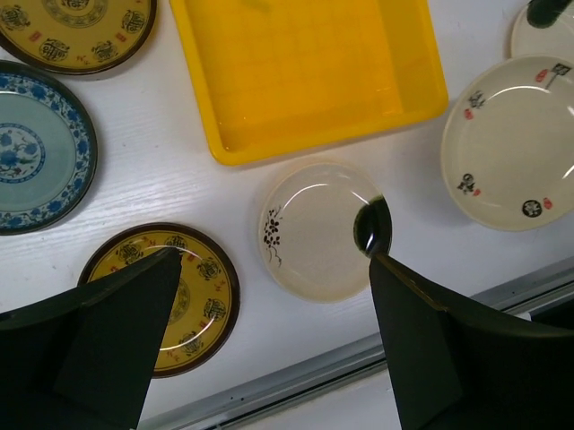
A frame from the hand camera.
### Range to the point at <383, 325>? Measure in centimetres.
12.7 cm.

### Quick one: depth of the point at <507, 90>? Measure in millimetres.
302 mm.

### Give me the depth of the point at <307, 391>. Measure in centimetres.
39.9 cm.

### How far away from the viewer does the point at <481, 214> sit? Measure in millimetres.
320 mm.

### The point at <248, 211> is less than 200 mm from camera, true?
No.

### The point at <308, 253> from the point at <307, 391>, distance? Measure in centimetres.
15.9 cm.

